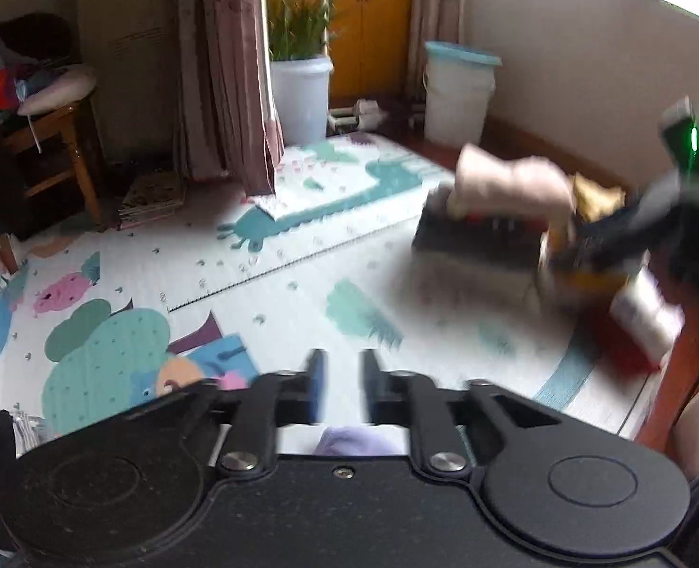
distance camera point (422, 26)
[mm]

1452 millimeters

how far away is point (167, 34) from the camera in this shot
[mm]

872 millimeters

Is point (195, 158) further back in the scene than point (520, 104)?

no

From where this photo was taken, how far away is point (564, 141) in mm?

1305 millimeters

